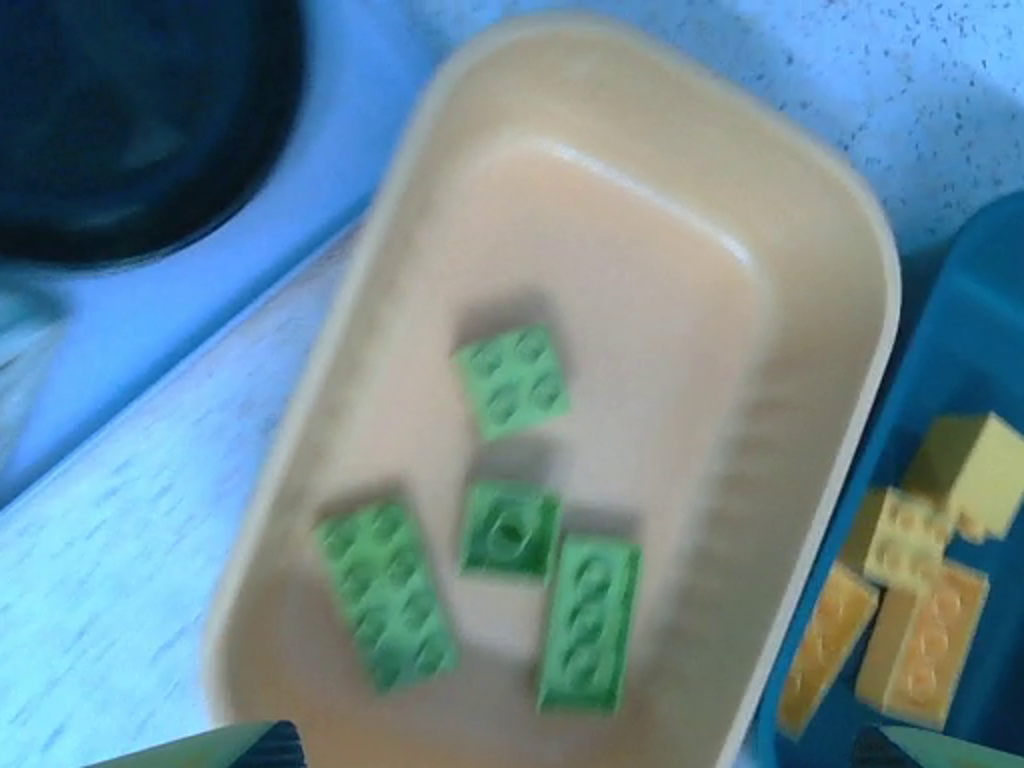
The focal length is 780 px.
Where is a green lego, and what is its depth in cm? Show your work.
Position in the image: (375, 559)
Opposite edges: (359, 508), (418, 681)
Size in the image = √((418 - 359)² + (681 - 508)²) = 183 px
Actual size ≈ 6.4 cm
Depth = focal length · actual size / size in the image = 780 · 6.4 / 183 = 27.3 cm
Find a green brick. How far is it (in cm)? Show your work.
Position in the image: (597, 569)
Opposite edges: (577, 708), (602, 538)
Size in the image = √((602 - 577)² + (708 - 538)²) = 172 px
Actual size ≈ 6.4 cm
Depth = focal length · actual size / size in the image = 780 · 6.4 / 172 = 29.0 cm
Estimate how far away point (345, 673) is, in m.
0.270
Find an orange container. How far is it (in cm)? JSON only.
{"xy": [585, 185], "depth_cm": 28.4}
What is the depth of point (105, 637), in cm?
25.6
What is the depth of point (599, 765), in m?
0.285
